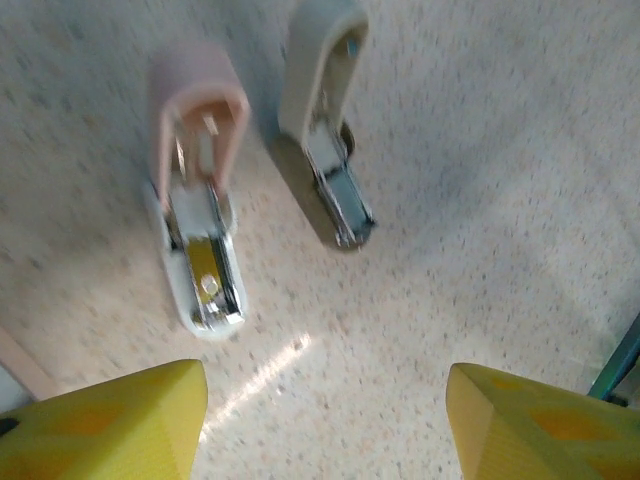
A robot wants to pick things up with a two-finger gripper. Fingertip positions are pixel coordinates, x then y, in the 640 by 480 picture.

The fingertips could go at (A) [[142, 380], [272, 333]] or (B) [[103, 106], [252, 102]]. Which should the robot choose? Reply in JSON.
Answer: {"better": "B", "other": "misses"}

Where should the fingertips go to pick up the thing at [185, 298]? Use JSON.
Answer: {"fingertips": [[76, 137], [279, 141]]}

